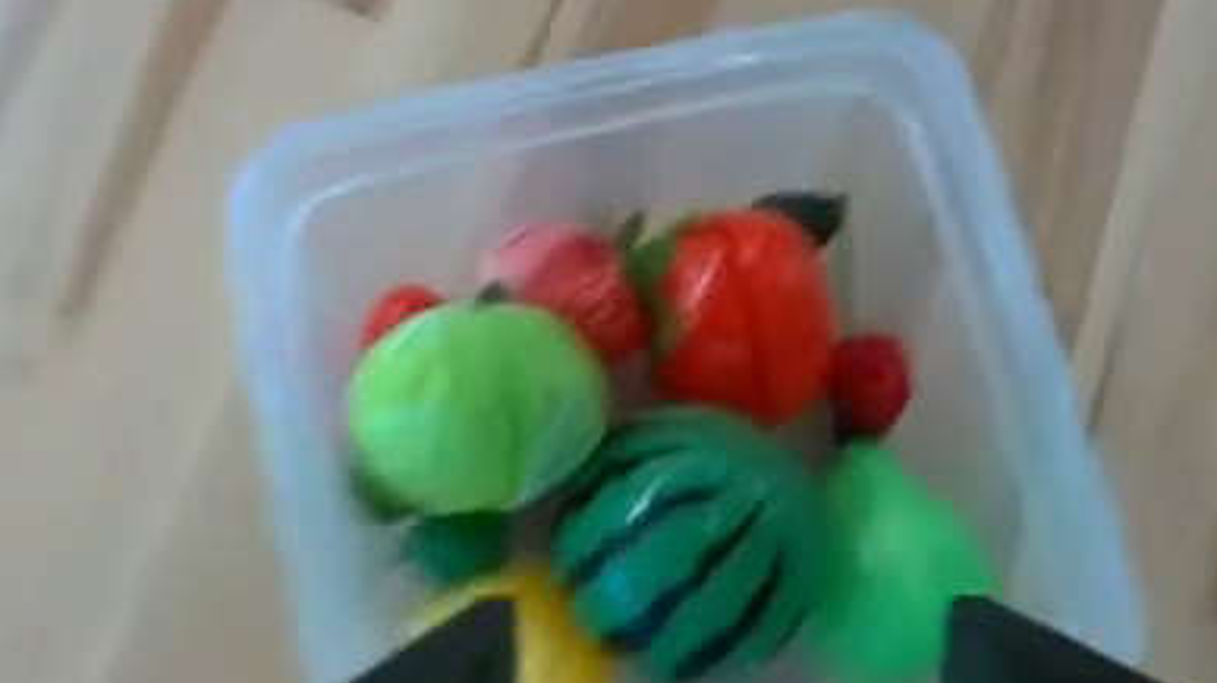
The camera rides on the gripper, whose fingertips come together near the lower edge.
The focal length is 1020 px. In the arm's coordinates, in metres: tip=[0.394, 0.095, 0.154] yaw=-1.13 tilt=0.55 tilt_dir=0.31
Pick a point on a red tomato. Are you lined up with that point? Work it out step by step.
Red tomato: at (740, 313)
Where the gripper would land: (669, 664)
Gap right in the picture ≈ 0.017 m
Gap up in the picture ≈ 0.080 m
Picture right, in the arm's axes = (cos(yaw), sin(yaw)) = (cos(-1.13), sin(-1.13)) = (0.427, -0.904)
Picture up, in the arm's axes = (-sin(yaw), cos(yaw)) = (0.904, 0.427)
Move = gap right × picture right + gap up × picture up = 0.017 × (0.427, -0.904) + 0.080 × (0.904, 0.427) = (0.080, 0.019) m
Goal = tip + move = (0.394, 0.095) + (0.080, 0.019) = (0.474, 0.114) m
Distance to move = √(0.080² + 0.019²) = 0.082 m
Lined up (within 0.02 m)? 0.082 ≥ 0.02, so no
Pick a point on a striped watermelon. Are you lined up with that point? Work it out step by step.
Striped watermelon: at (683, 527)
Where the gripper would land: (669, 664)
Gap right in the picture ≈ 0.002 m
Gap up in the picture ≈ 0.029 m
Picture right, in the arm's axes = (cos(yaw), sin(yaw)) = (cos(-1.13), sin(-1.13)) = (0.427, -0.904)
Picture up, in the arm's axes = (-sin(yaw), cos(yaw)) = (0.904, 0.427)
Move = gap right × picture right + gap up × picture up = 0.002 × (0.427, -0.904) + 0.029 × (0.904, 0.427) = (0.027, 0.011) m
Goal = tip + move = (0.394, 0.095) + (0.027, 0.011) = (0.421, 0.106) m
Distance to move = √(0.027² + 0.011²) = 0.029 m
Lined up (within 0.02 m)? 0.029 ≥ 0.02, so no
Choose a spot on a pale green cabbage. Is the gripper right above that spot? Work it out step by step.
Pale green cabbage: at (476, 410)
Where the gripper would land: (669, 664)
Gap right in the picture ≈ -0.041 m
Gap up in the picture ≈ 0.050 m
Picture right, in the arm's axes = (cos(yaw), sin(yaw)) = (cos(-1.13), sin(-1.13)) = (0.427, -0.904)
Picture up, in the arm's axes = (-sin(yaw), cos(yaw)) = (0.904, 0.427)
Move = gap right × picture right + gap up × picture up = -0.041 × (0.427, -0.904) + 0.050 × (0.904, 0.427) = (0.028, 0.058) m
Goal = tip + move = (0.394, 0.095) + (0.028, 0.058) = (0.422, 0.153) m
Distance to move = √(0.028² + 0.058²) = 0.064 m
Lined up (within 0.02 m)? 0.064 ≥ 0.02, so no
